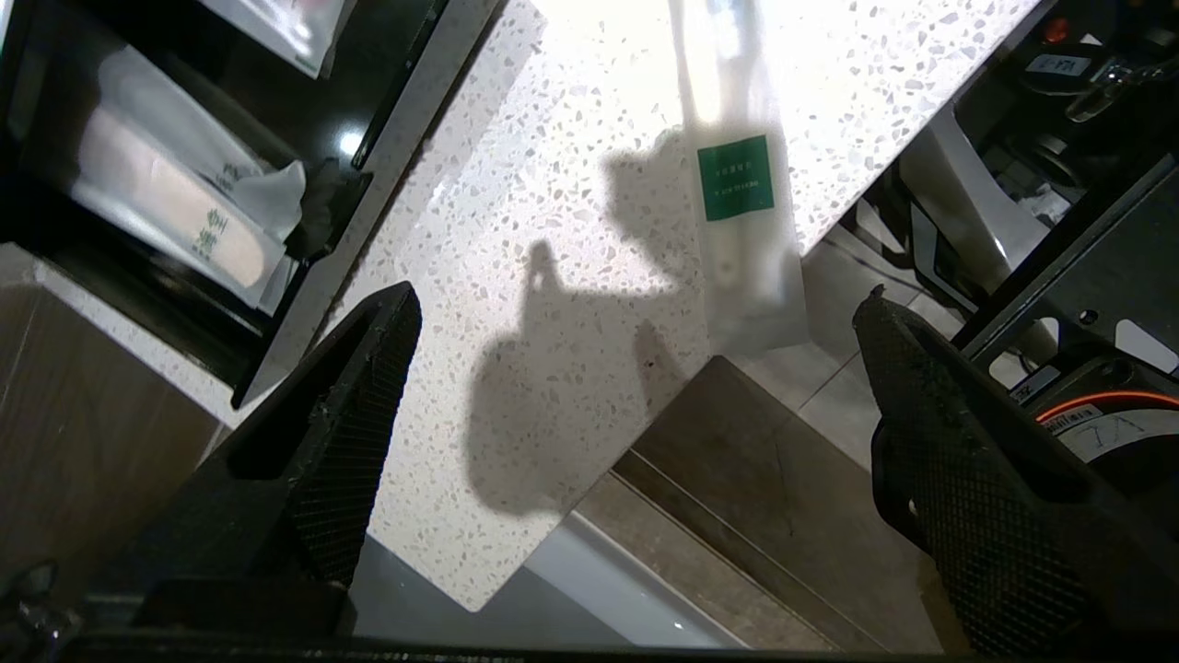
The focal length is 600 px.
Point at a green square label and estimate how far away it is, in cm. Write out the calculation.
Position in the image: (734, 164)
Edge pixels: (731, 143), (740, 213)
Span in the image = √((740 - 731)² + (213 - 143)²) = 71 px
Actual span ≈ 2.7 cm
Distance from the camera = focal length × actual span / span in the image = 600 × 2.7 / 71 = 22.8 cm
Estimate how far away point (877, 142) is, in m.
0.227
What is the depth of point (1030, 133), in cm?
75.1
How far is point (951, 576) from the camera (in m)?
0.087
